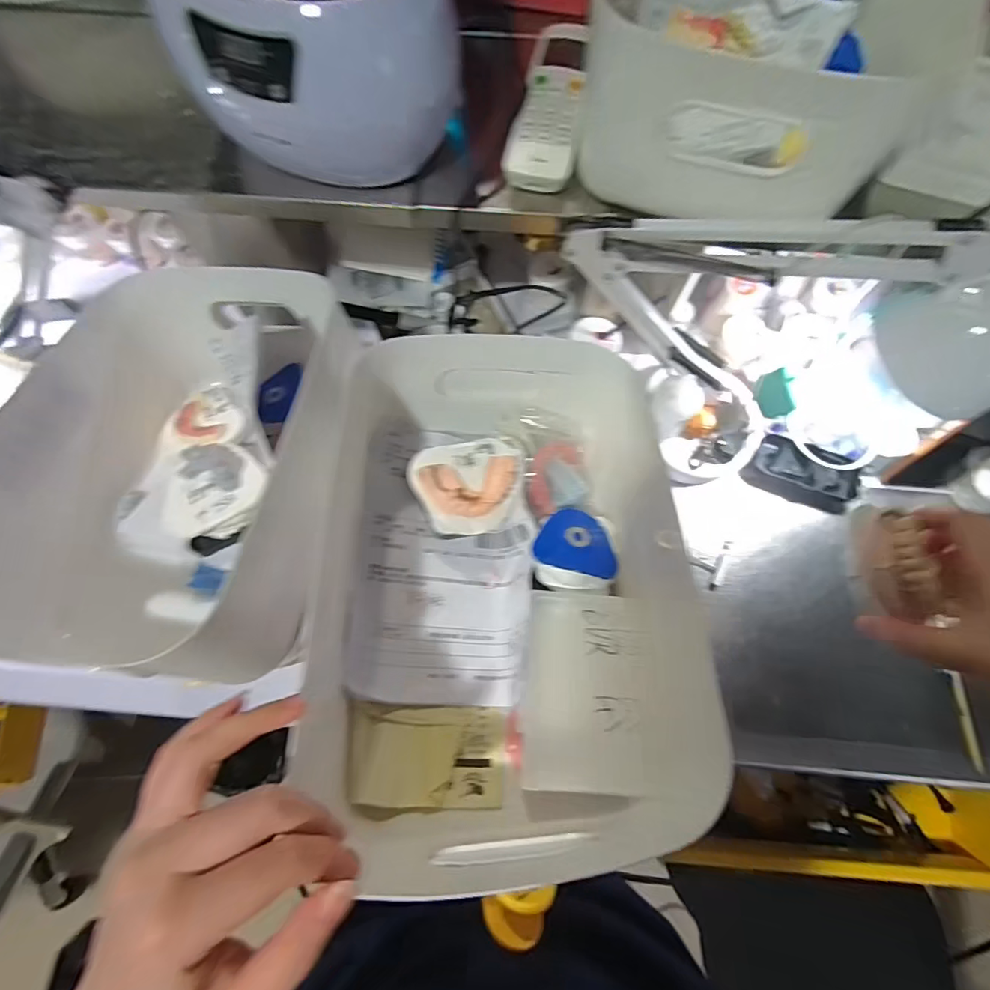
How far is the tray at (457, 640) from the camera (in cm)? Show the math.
Opposite edges: (499, 336), (499, 895)
Real span ~ 39.1 cm
Apparent span = 895 - 336 = 559 px
Focal length ~ 490 px
Depth = focal length * real span / apparent span = 490 * 39.1 / 559 = 34.3 cm
